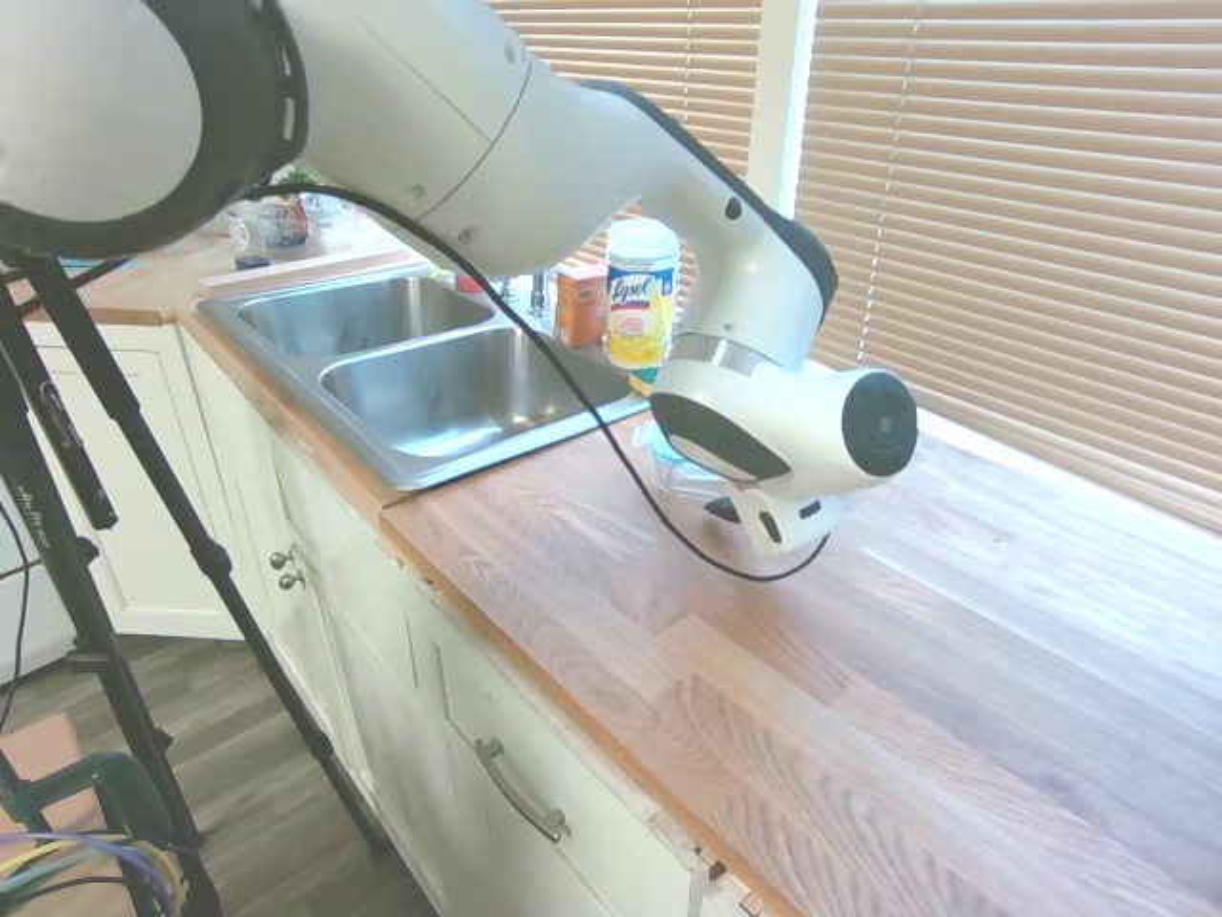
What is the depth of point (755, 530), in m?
0.69
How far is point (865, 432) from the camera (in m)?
0.48
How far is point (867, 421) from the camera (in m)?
0.48
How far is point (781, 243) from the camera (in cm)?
51.0
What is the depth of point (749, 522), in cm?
70.0
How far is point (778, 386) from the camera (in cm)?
48.9
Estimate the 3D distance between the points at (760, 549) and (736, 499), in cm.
5.1
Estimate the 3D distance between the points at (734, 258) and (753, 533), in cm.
28.2
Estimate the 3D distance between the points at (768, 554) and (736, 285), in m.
0.27
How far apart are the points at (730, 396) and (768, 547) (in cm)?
23.3
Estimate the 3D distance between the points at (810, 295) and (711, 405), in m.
0.11
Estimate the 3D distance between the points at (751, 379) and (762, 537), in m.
0.23
